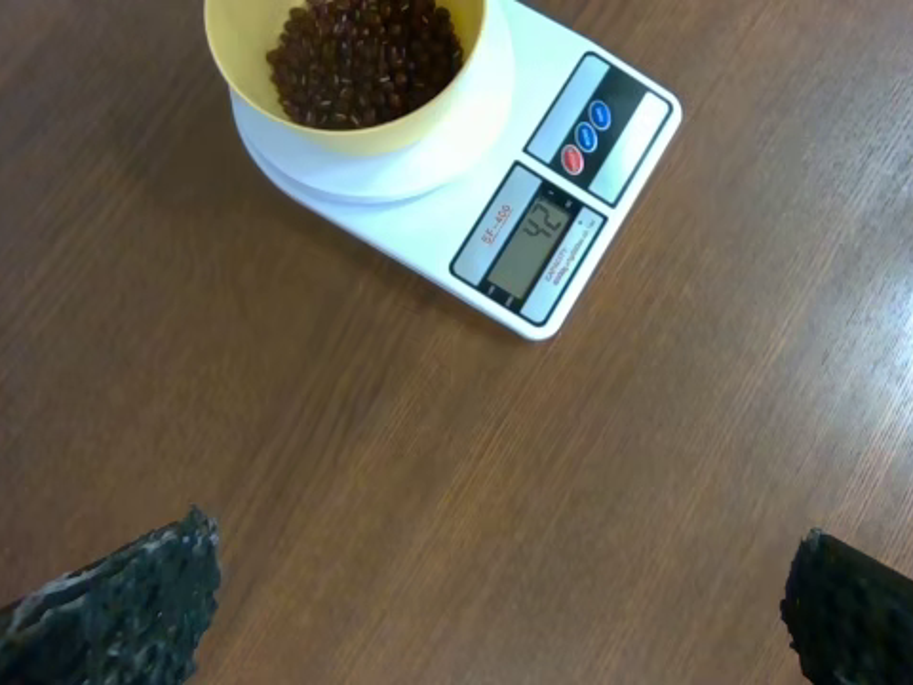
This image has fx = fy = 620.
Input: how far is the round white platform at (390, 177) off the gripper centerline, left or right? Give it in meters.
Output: 0.059 meters to the left.
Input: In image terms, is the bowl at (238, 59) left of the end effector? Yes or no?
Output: Yes.
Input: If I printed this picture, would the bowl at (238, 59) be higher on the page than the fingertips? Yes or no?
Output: Yes.
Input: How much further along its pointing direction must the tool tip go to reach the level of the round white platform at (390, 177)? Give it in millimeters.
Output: 233 millimeters.
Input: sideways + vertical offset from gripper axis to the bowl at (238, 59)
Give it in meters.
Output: 0.121 meters to the left, 0.066 meters up.
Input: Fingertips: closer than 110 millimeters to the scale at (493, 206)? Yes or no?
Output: No.
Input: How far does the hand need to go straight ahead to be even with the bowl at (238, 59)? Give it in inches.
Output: 9.0 inches.
